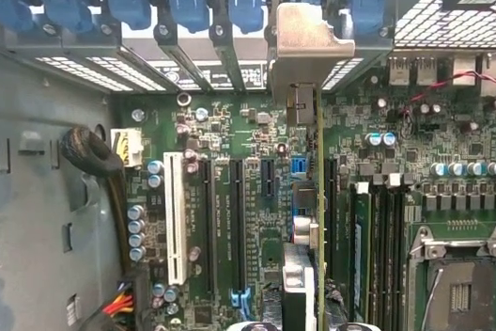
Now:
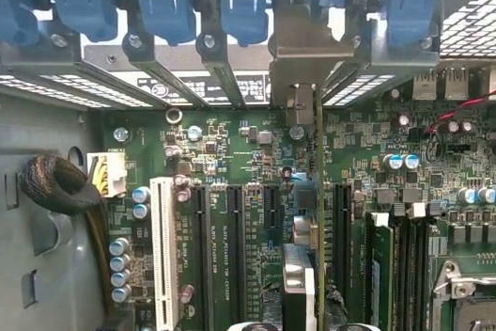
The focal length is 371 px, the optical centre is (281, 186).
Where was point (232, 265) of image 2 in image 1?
[234, 229]
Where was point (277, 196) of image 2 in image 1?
[273, 168]
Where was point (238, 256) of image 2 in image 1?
[239, 221]
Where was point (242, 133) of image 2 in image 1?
[243, 114]
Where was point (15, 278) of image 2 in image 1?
[56, 228]
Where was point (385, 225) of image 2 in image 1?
[366, 192]
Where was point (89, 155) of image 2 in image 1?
[113, 131]
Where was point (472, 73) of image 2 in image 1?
[441, 63]
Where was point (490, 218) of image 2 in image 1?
[459, 189]
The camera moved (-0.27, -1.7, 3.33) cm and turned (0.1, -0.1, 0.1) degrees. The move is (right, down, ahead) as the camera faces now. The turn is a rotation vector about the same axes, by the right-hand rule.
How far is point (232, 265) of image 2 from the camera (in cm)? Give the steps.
Match in image 1: (234, 229)
Lens distortion: small
With the camera's turn undone = (234, 229) rotated by (-0.1, 0.1, -0.1) degrees = (235, 230)
Shift in y = 230 − 265 = -35 px
Pixels from centre = 230 − 186 = 44 px
Depth = (focal length × move down − pixels from centre × move ahead) / shift = (371 × (-1.7) − 44 × 3.33) / (-35) = (-630.7 − 146.52) / (-35) = -777.22 / (-35) = 22.2 cm
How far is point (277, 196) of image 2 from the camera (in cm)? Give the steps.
Match in image 1: (273, 168)
Lens distortion: small
With the camera's turn undone = (273, 168) rotated by (-0.1, 0.1, -0.1) degrees = (274, 169)
Shift in y = 169 − 196 = -27 px
Pixels from centre = 169 − 186 = -17 px
Depth = (focal length × move down − pixels from centre × move ahead) / shift = (371 × (-1.7) − (-17) × 3.33) / (-27) = (-630.7 − (-56.61)) / (-27) = -574.09 / (-27) = 21.3 cm
